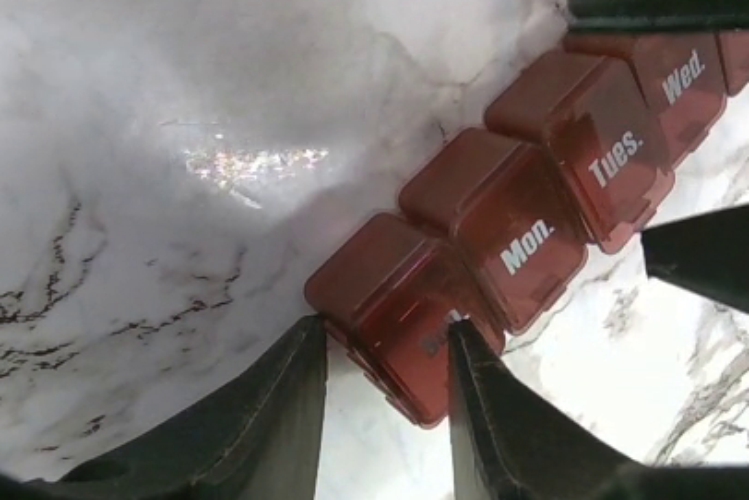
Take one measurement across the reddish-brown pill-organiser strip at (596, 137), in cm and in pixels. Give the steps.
Actual size: about 4.3 cm
Edges: (530, 66), (657, 202)
Size in pixels = sqrt((657 - 530)^2 + (202 - 66)^2) = 186 px
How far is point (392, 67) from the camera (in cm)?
14.9
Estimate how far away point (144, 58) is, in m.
0.119
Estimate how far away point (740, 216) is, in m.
0.152
